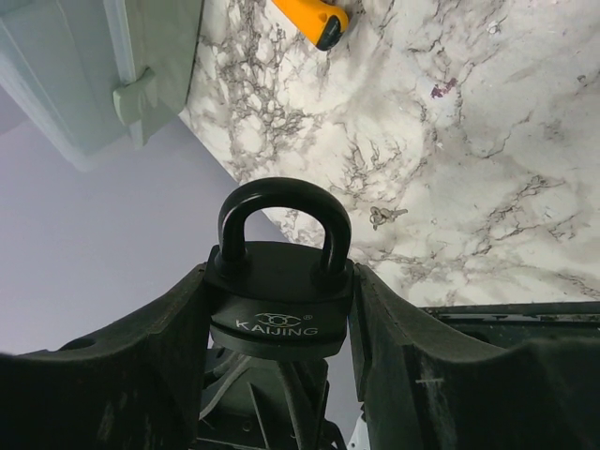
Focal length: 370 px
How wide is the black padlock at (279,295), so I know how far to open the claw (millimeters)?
Around 52 mm, I'd say.
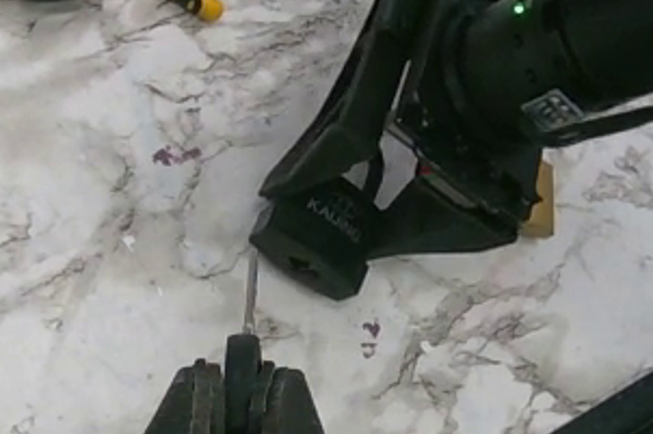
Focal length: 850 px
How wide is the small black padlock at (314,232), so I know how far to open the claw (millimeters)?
Around 49 mm, I'd say.
